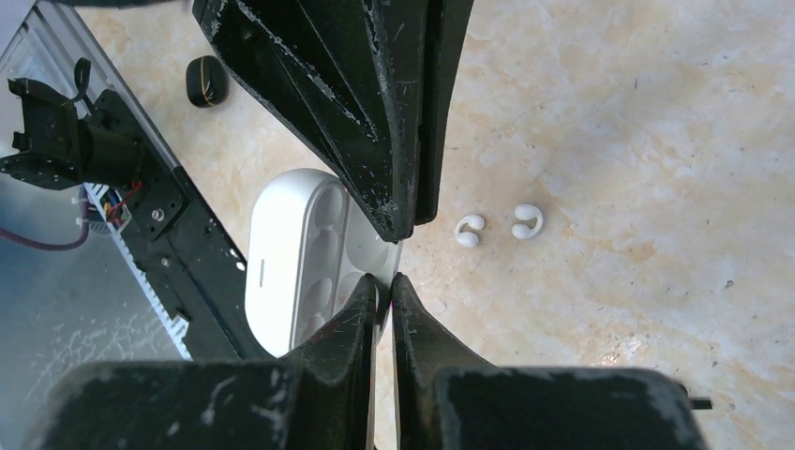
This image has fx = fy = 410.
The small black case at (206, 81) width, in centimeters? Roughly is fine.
About 4 centimeters across.
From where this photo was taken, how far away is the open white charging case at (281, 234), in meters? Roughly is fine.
About 0.12 meters.
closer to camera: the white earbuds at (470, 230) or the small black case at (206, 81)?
The white earbuds, it seems.
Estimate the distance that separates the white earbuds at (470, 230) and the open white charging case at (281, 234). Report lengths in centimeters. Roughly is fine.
24 centimeters or so.
